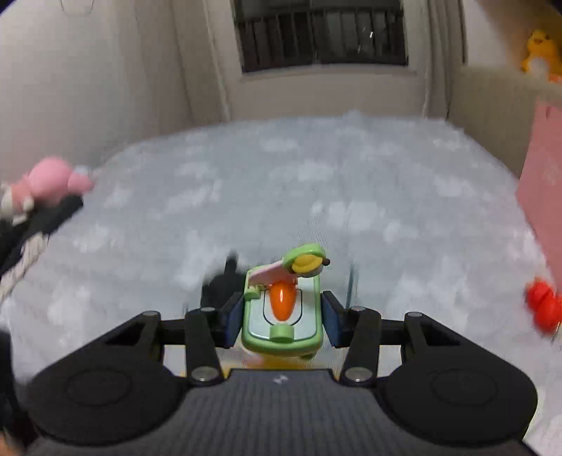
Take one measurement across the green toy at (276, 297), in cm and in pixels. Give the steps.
Physical span ≈ 4.0 cm
Edges: (244, 295), (320, 301)
Apparent span = sqrt((320 - 244)^2 + (301 - 295)^2) = 76 px
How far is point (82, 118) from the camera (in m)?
1.05
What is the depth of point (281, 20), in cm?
158.7
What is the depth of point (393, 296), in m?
0.32
